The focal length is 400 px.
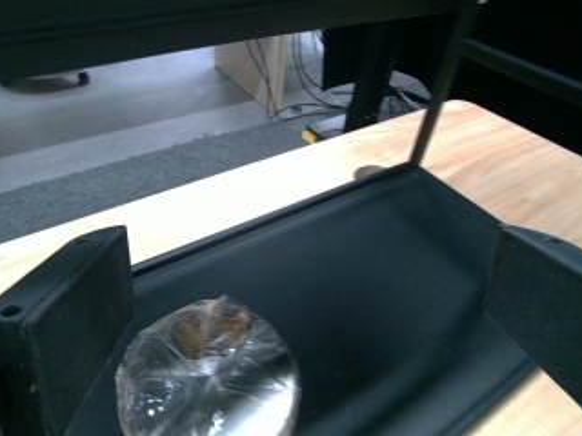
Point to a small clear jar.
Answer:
(208, 382)

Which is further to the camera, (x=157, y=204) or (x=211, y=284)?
(x=157, y=204)

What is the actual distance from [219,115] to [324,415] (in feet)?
5.978

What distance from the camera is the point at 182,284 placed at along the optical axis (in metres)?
0.276

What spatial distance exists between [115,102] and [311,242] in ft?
6.304

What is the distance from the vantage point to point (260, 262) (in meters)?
0.298

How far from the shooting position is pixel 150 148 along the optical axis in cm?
163.8

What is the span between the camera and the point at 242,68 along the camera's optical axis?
78.10 inches

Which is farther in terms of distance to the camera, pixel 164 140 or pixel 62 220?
pixel 164 140

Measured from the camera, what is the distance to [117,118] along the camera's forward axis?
5.883ft

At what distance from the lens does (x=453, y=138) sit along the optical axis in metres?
0.480

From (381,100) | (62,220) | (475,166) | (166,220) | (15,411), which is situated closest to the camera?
(15,411)

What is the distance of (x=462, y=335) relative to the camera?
0.269 metres

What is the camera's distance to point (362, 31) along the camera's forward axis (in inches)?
51.58

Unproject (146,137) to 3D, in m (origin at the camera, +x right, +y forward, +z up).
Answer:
(-0.638, 1.700, 0.356)

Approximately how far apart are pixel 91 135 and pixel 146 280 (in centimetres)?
163.9

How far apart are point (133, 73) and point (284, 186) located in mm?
2157

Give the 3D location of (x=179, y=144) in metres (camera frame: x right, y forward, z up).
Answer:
(-0.484, 1.677, 0.318)
